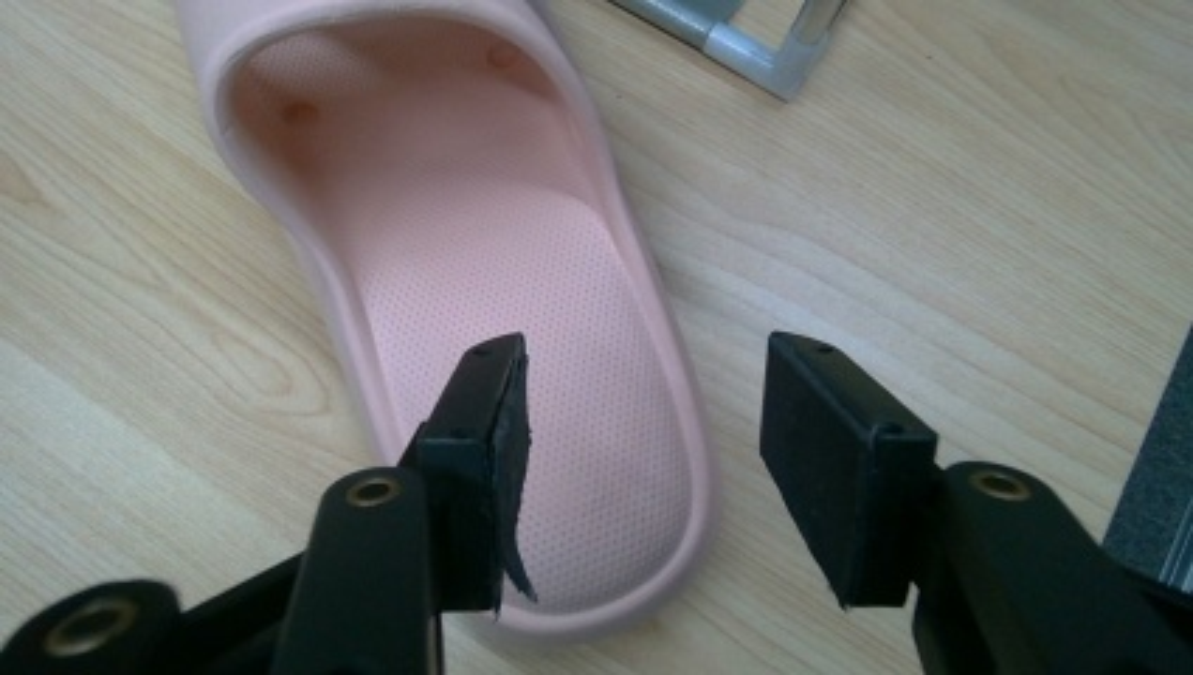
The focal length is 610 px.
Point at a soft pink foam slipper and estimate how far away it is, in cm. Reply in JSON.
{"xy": [403, 125], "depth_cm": 18.7}
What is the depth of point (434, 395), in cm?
15.5
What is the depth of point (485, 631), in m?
0.170
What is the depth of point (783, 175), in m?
0.207
